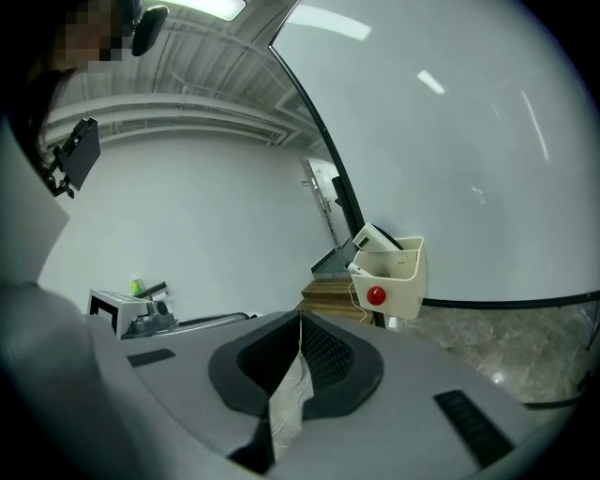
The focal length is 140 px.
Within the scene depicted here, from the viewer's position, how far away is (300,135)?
94.10 inches

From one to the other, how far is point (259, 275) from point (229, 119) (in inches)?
72.77

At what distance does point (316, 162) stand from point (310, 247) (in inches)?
81.18

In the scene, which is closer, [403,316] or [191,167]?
[403,316]

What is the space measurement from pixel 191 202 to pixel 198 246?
16.46 inches

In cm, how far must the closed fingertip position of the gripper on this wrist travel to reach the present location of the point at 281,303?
168.0

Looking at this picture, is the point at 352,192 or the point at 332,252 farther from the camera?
the point at 332,252

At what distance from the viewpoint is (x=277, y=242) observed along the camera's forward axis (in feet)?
5.84

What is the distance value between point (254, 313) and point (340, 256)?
1.77 m

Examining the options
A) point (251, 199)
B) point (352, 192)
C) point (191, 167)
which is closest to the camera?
point (352, 192)

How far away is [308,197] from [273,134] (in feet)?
4.03

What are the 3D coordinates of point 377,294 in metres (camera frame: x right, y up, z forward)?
(0.123, -0.088, 0.203)

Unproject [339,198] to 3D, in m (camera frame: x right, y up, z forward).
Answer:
(0.093, 0.100, 0.323)

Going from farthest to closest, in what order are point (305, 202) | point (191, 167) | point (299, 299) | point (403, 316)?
point (305, 202) → point (299, 299) → point (191, 167) → point (403, 316)

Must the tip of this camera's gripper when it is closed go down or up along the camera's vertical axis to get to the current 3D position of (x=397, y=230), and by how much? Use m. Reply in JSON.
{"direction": "up", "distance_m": 0.073}

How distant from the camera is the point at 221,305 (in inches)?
44.52

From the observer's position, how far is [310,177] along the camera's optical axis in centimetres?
273.8

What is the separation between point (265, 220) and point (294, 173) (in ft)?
3.92

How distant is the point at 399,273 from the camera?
22.0 centimetres

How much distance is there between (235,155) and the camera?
1574 millimetres

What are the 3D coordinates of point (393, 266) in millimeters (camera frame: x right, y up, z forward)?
(170, -49, 231)

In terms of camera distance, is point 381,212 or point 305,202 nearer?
point 381,212

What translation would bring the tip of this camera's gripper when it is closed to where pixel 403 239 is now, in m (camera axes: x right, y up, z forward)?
(0.210, 0.055, 0.137)

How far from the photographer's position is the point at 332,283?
1810mm

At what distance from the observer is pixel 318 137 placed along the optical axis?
2.58 meters

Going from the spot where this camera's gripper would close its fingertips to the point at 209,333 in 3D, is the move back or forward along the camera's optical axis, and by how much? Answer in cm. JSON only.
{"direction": "back", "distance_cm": 4.3}

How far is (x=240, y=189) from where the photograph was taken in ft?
5.06
